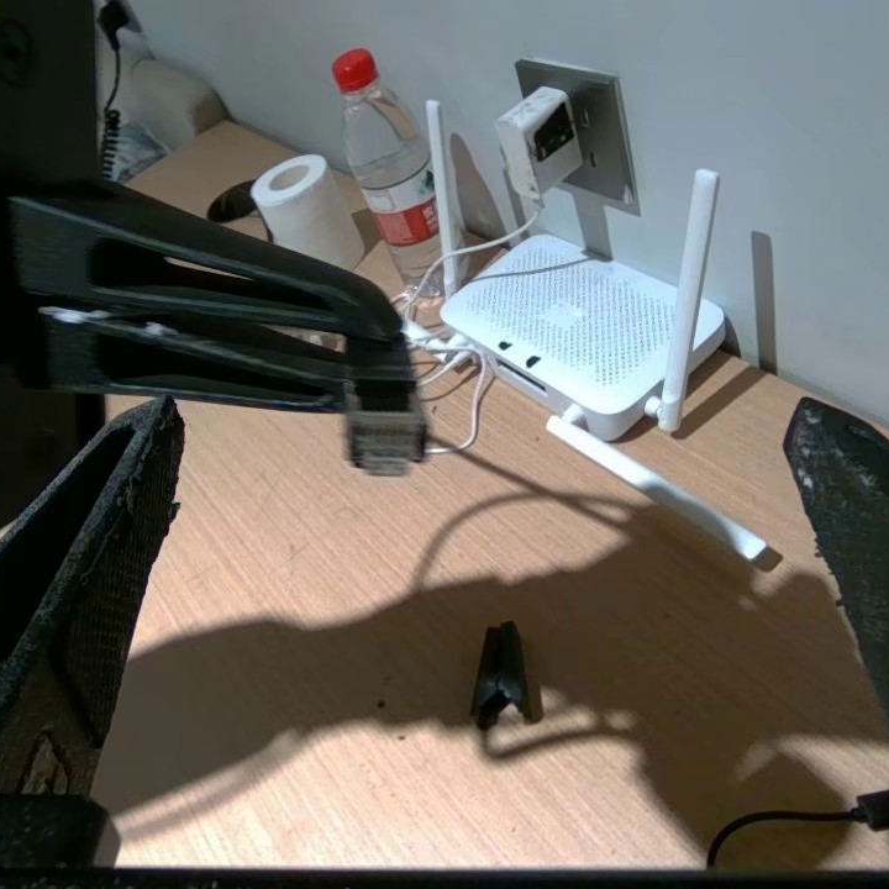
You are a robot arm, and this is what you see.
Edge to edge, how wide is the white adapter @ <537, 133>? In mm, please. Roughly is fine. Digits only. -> 51
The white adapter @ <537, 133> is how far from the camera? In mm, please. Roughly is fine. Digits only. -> 527
